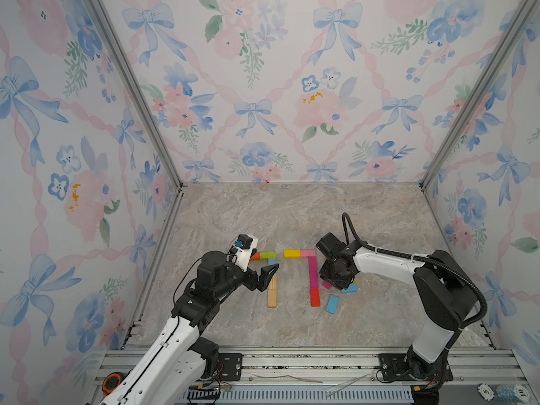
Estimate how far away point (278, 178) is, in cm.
125.7
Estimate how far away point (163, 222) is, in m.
1.155
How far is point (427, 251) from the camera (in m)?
1.012
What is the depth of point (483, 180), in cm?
91.5
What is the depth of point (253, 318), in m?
0.853
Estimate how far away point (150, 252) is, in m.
1.048
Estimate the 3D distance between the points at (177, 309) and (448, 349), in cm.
61.9
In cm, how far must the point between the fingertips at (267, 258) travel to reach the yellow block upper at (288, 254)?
23.3
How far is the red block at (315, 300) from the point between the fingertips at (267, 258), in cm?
25.8
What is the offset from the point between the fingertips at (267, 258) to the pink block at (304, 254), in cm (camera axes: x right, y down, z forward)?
12.7, 2.4, 22.5
